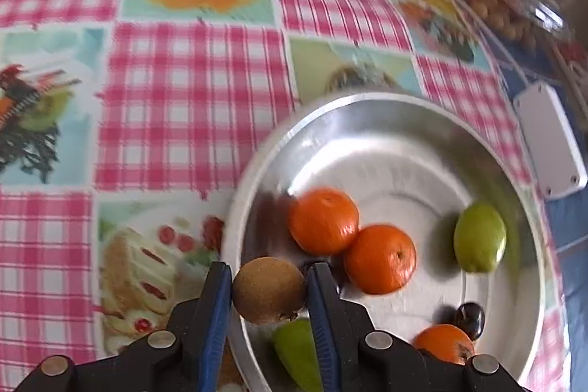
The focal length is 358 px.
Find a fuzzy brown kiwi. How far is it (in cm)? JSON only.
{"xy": [269, 291], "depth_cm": 11.3}
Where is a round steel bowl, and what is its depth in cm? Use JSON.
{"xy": [399, 112], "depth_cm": 22.3}
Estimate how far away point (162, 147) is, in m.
0.198
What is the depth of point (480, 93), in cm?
29.9
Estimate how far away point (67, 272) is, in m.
0.160
